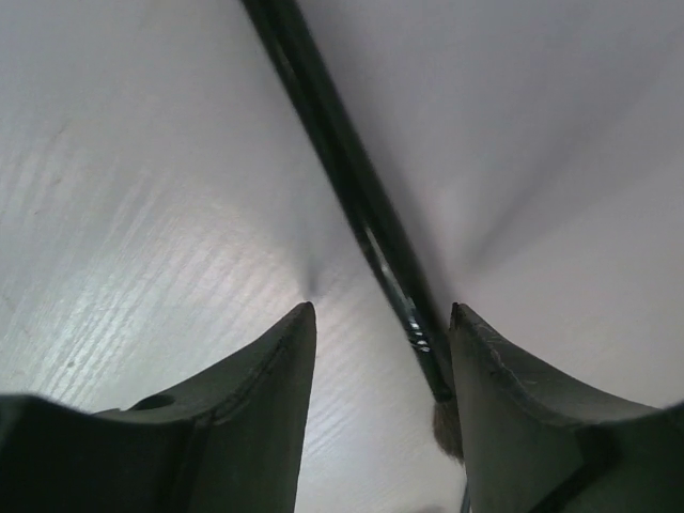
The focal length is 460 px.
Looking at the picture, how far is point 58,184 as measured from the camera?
13.0 centimetres

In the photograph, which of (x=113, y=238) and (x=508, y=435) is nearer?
(x=508, y=435)

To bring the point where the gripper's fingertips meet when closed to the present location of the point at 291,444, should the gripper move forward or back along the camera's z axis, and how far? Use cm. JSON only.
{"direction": "back", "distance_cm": 4.4}

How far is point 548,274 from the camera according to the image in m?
0.153

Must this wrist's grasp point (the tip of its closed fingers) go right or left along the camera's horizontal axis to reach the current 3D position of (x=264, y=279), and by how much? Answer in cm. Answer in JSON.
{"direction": "left", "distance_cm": 3.8}

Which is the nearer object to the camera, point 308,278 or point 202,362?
point 308,278

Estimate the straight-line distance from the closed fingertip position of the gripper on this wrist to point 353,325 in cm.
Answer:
1.8

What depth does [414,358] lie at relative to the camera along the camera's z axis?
17.5 cm

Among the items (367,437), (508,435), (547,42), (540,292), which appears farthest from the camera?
(367,437)

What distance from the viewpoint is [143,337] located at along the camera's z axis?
16.4cm

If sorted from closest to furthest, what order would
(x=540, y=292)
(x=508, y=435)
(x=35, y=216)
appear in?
(x=508, y=435), (x=35, y=216), (x=540, y=292)

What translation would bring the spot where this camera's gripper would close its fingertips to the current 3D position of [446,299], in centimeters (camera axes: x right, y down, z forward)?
(2.3, -0.3, 1.0)

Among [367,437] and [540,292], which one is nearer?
[540,292]

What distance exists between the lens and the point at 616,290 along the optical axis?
0.158 metres

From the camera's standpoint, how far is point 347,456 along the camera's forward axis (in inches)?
8.38

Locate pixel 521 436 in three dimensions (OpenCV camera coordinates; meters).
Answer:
(0.025, 0.025, 0.062)

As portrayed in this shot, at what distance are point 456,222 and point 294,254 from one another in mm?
51

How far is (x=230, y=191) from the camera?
0.434 feet

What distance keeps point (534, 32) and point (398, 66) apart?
0.035 m

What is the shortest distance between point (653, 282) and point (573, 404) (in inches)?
4.77

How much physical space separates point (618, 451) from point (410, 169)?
0.098 m

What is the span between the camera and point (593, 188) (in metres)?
0.134

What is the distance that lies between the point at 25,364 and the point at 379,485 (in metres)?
0.162

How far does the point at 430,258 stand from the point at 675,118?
82mm

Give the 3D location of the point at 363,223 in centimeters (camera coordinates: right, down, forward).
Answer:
(0.7, -0.9, 13.4)

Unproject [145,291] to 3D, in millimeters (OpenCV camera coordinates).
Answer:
(-62, 11, 152)

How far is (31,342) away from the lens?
0.537ft
